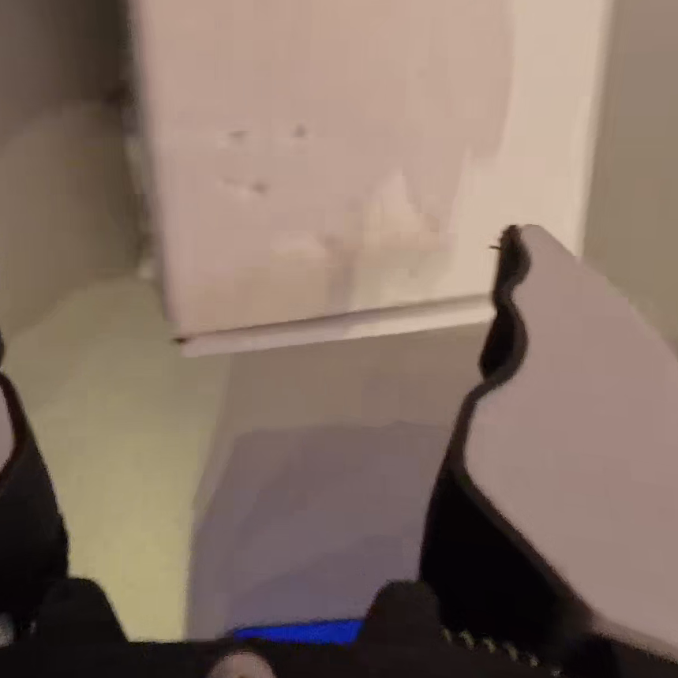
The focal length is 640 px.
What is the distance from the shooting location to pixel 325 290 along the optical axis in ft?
0.491

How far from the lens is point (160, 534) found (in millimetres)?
237

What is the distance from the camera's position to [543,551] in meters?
0.071

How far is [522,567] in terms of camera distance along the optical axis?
0.071 metres

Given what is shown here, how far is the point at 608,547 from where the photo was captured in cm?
7.3

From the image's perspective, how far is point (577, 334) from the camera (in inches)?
3.88

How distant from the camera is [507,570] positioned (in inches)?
2.86
